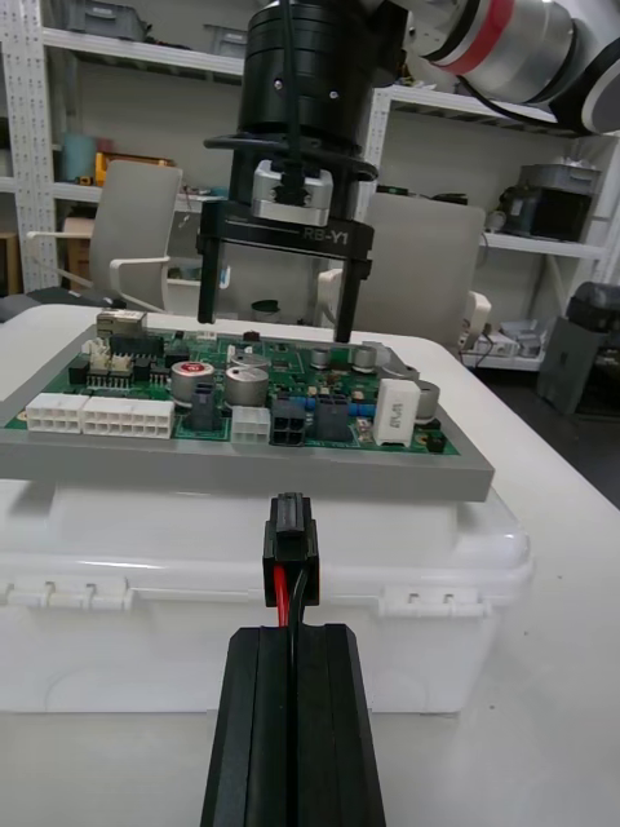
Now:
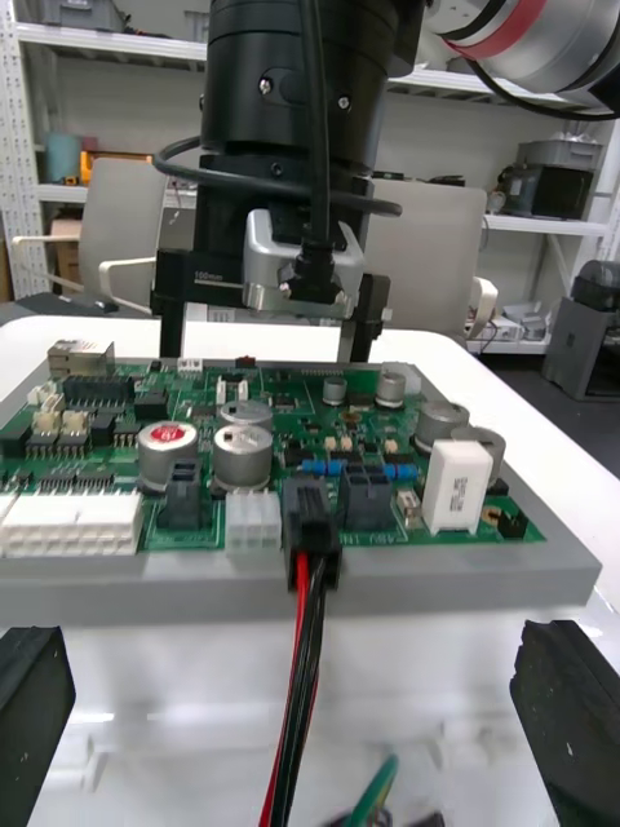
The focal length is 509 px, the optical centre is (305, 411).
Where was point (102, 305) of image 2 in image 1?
[110, 301]
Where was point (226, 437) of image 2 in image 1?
[234, 372]
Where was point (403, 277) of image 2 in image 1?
[402, 288]
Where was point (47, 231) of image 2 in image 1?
[59, 228]
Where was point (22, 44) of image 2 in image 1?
[46, 48]
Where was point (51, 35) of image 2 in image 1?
[74, 41]
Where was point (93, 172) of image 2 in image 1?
[108, 173]
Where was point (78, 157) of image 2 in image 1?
[93, 158]
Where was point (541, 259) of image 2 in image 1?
[539, 278]
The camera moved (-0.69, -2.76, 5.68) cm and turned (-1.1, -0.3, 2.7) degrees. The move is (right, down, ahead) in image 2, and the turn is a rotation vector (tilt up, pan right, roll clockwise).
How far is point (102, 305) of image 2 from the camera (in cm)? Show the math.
In image 1: (110, 301)
Lens distortion: small
Without the rotation = (110, 301) rotated by (1.1, 0.3, -2.7) degrees = (107, 300)
Shift in x = 107 − 102 = 5 px, too small to triangulate
Estimated depth ≈ 171.8 cm
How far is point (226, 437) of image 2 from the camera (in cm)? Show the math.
In image 1: (234, 372)
Lens distortion: small
Without the rotation = (234, 372) rotated by (1.1, 0.3, -2.7) degrees = (235, 366)
Shift in y = 366 − 437 = -71 px
Pixels from centre = 366 − 411 = -45 px
Depth = (focal length × move down − pixels from centre × move ahead) / shift = (509 × (-2.76) − (-45) × 5.68) / (-71) = (-1404.84 − (-255.6)) / (-71) = -1149.24 / (-71) = 16.2 cm
